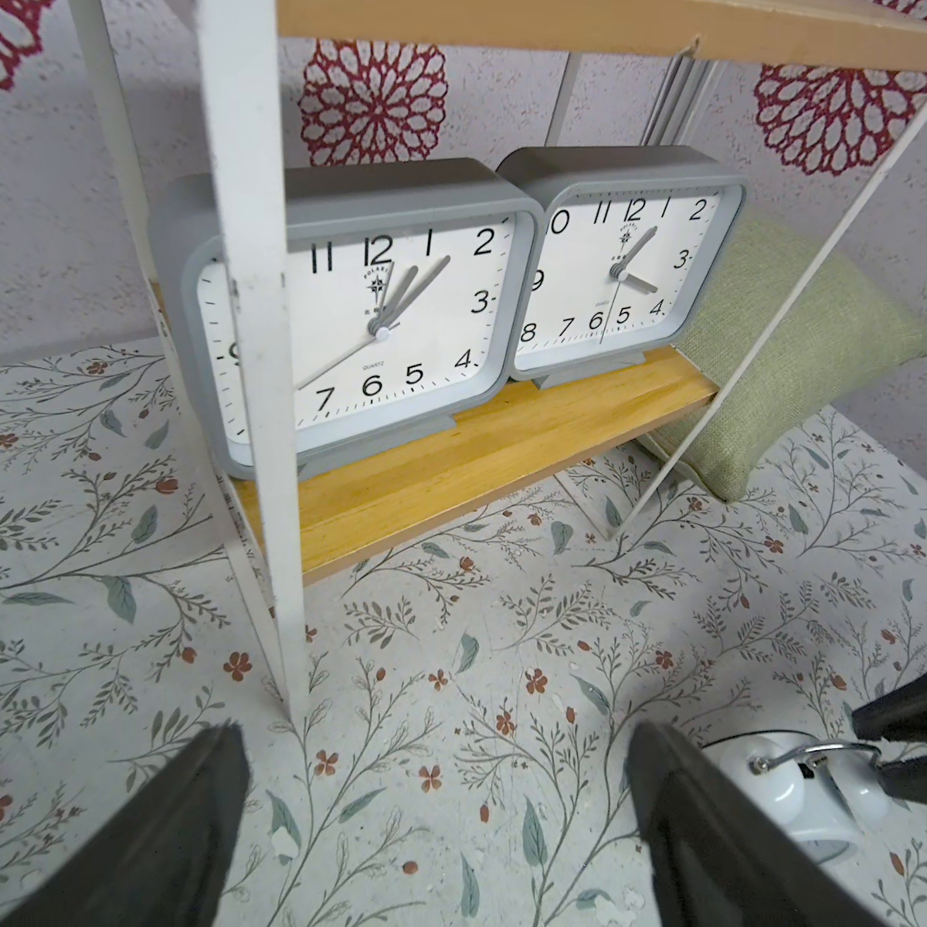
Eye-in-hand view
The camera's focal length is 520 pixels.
The white dial at (623, 239), relative to the gripper: left side or right side?
=> right
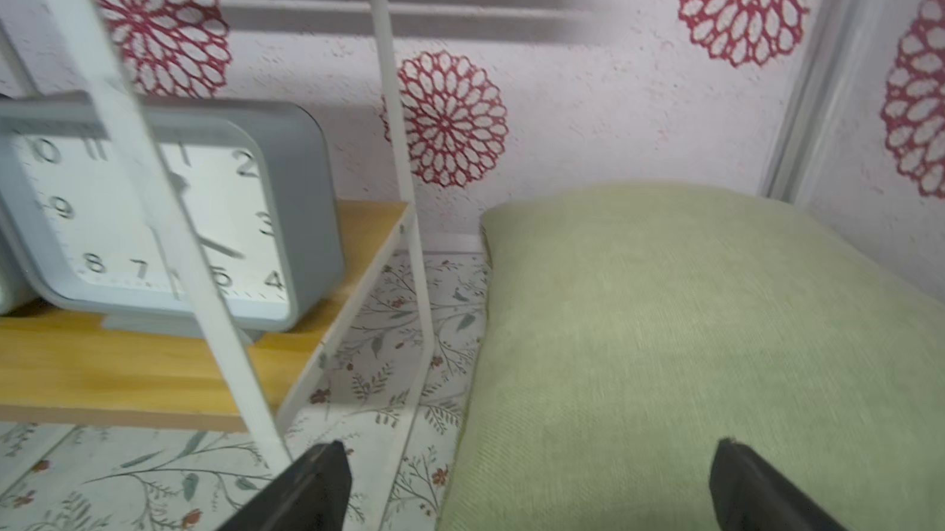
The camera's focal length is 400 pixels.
The grey clock at (245, 152), relative to the gripper: left side or right side?
=> left
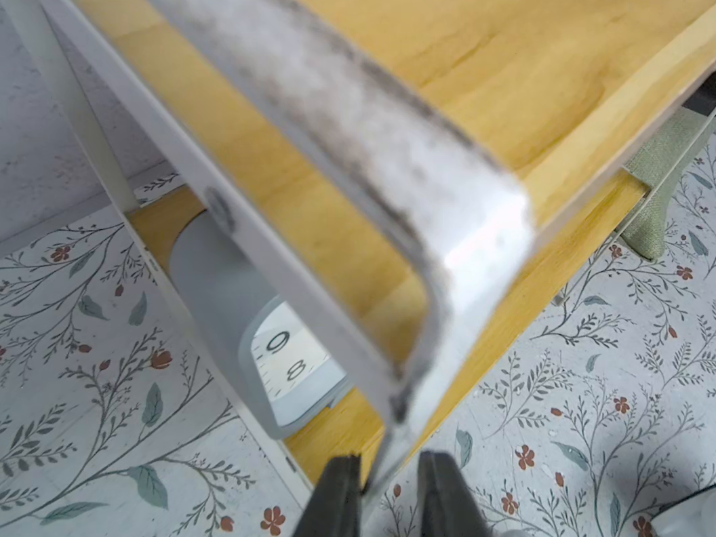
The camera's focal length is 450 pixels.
The white dial, relative to the gripper: left side or right side?
=> left
